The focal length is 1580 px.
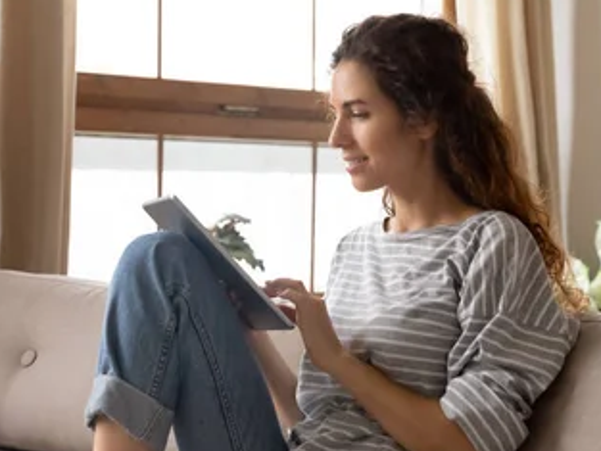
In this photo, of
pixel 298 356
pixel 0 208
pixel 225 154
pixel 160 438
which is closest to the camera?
pixel 160 438

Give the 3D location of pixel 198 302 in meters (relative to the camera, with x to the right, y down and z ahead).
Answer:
(-0.13, 0.10, 1.99)

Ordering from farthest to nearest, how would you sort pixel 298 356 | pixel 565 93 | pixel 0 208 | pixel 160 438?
1. pixel 565 93
2. pixel 0 208
3. pixel 298 356
4. pixel 160 438

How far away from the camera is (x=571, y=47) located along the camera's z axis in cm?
477

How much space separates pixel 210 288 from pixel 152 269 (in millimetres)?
77

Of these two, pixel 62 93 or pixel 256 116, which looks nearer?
pixel 62 93

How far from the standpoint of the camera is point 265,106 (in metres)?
4.08

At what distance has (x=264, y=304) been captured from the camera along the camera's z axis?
79.1 inches

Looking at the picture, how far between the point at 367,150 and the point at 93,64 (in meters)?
1.72

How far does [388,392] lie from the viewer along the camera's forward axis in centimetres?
193

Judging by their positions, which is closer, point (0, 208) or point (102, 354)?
point (102, 354)

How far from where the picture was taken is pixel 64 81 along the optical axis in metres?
3.31

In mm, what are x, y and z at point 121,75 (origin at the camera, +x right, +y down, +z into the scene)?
(-423, -355, 3743)

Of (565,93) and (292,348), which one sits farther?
(565,93)

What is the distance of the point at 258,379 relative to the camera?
2.02 m

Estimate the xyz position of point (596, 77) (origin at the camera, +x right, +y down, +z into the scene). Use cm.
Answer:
(89, -44, 474)

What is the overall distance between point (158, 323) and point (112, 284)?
11cm

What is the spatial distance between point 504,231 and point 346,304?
249 millimetres

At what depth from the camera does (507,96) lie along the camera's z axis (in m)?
4.47

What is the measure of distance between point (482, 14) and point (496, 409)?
2.67m

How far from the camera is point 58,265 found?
3.30 m

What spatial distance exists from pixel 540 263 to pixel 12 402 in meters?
1.08

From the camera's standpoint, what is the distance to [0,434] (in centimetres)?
270
